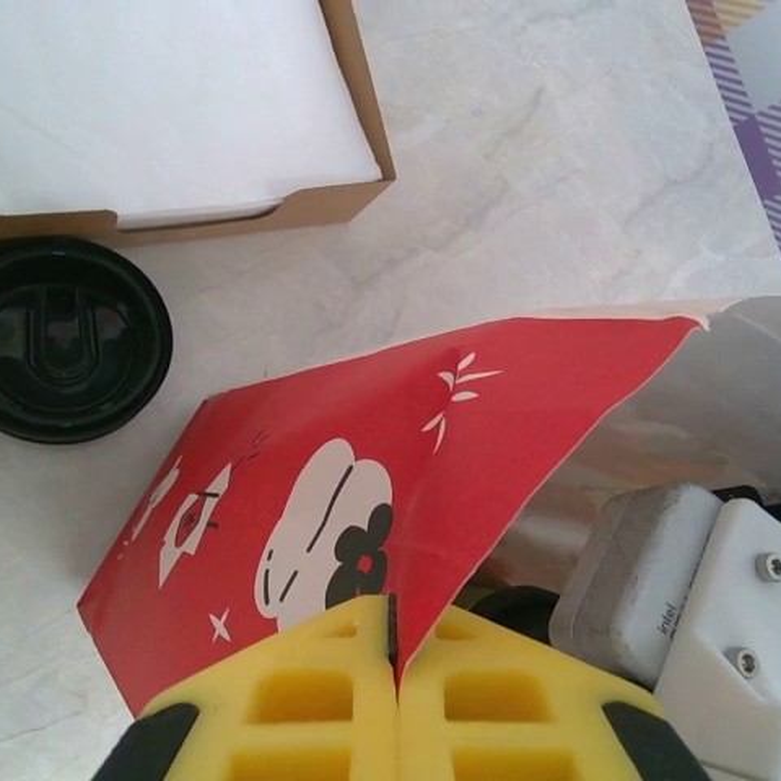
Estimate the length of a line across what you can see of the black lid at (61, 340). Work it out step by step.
True size ≈ 8.9 cm
Edge pixels: (6, 245), (113, 429)
Size in pixels = sqrt((113 - 6)^2 + (429 - 245)^2) = 213 px
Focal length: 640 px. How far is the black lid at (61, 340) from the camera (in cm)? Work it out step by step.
Distance from the camera = focal length * true size / size in pixels = 640 * 8.9 / 213 = 26.7 cm
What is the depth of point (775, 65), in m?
0.636
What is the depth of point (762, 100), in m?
0.656
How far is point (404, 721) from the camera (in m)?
0.061
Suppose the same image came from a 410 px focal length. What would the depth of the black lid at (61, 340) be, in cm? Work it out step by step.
Distance from the camera = focal length * true size / size in pixels = 410 * 8.9 / 213 = 17.1 cm
